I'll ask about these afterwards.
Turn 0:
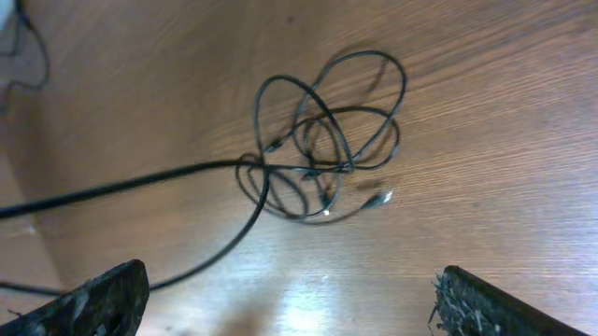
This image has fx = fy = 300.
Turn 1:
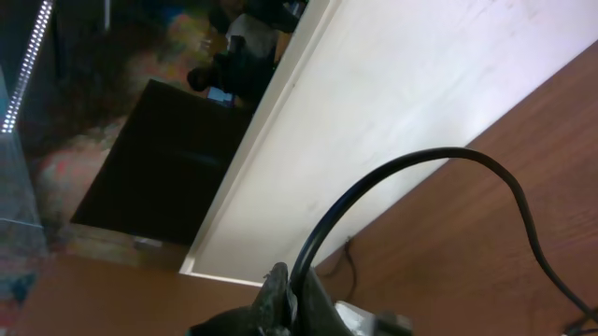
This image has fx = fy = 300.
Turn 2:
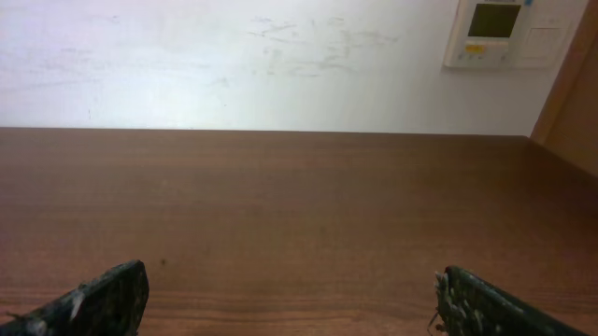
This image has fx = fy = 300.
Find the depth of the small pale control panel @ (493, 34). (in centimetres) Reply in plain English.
The small pale control panel @ (493, 34) has a depth from the camera of 54.2 cm.
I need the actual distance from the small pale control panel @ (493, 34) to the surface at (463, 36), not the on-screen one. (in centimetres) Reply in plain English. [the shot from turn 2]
The estimated distance from the surface at (463, 36) to the small pale control panel @ (493, 34) is 5.5 cm.
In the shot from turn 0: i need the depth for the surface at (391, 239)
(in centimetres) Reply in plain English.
The distance from the camera to the surface at (391, 239) comes out to 30.8 cm.
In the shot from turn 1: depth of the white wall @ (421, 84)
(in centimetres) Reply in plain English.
The distance from the camera to the white wall @ (421, 84) comes out to 49.5 cm.
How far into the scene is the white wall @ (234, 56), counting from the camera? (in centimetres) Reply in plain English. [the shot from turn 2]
Looking through the camera, the white wall @ (234, 56) is about 55.0 cm away.
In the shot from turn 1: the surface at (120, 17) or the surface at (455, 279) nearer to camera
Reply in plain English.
Of the surface at (120, 17) and the surface at (455, 279), the lower depth value goes to the surface at (455, 279).
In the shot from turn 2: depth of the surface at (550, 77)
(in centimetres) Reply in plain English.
Seen from the camera, the surface at (550, 77) lies at a depth of 60.0 cm.
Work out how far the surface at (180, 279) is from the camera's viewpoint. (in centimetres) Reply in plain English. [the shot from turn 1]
Measured from the camera, the surface at (180, 279) is 99.6 cm away.
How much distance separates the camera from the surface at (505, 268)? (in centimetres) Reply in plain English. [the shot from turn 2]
Measured from the camera, the surface at (505, 268) is 32.7 cm away.
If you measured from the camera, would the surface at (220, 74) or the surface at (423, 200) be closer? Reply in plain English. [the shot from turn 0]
Between the surface at (220, 74) and the surface at (423, 200), the one closer to the camera is the surface at (423, 200).
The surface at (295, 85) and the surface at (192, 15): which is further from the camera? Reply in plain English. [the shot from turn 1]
Measured from the camera, the farther of the surface at (295, 85) and the surface at (192, 15) is the surface at (192, 15).
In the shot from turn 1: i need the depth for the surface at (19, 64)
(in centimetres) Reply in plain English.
The distance from the camera to the surface at (19, 64) comes out to 204.8 cm.
